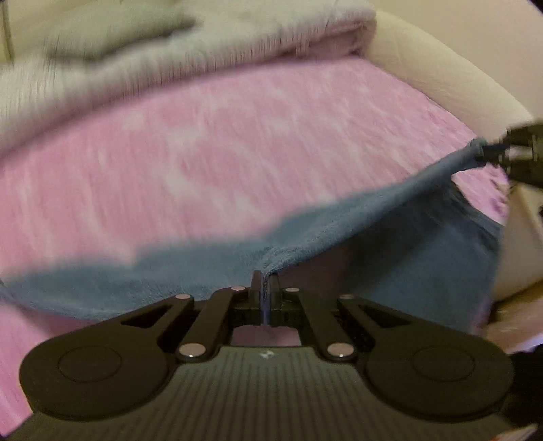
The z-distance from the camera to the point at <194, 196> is 353mm.
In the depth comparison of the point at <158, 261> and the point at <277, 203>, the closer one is the point at <158, 261>.
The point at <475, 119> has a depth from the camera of 722mm.
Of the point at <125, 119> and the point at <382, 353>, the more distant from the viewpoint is the point at <125, 119>.
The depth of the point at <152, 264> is 281mm.
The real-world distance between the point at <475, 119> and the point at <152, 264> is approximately 1172mm.
